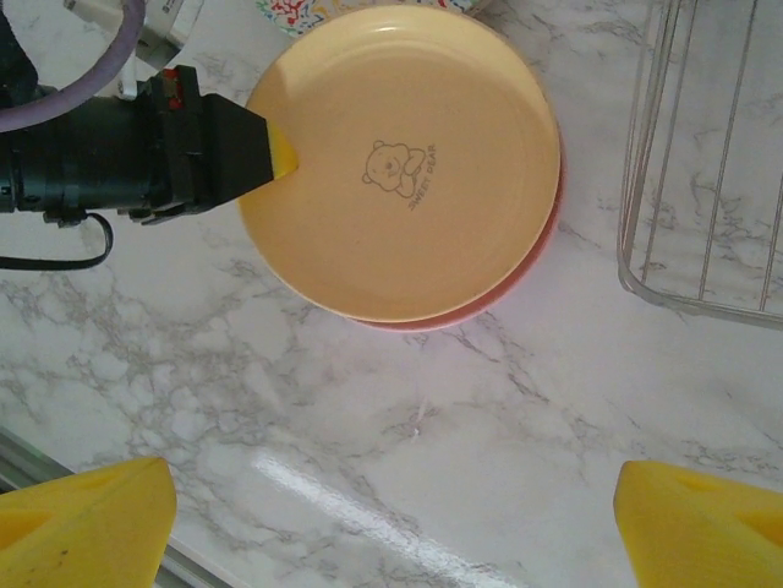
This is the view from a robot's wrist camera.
Question: Is the gap between the gripper fingertips and the yellow plate at column 416, row 208 at most 30 cm, measured in a straight line? True or false?
Answer: True.

Question: Left or right: which lateral move takes the gripper toward the pink plate at column 509, row 284?
Answer: Right.

Question: Would the gripper fingertips overshoot the pink plate at column 509, row 284 given a forward move of 13 cm? True or false?
Answer: False.

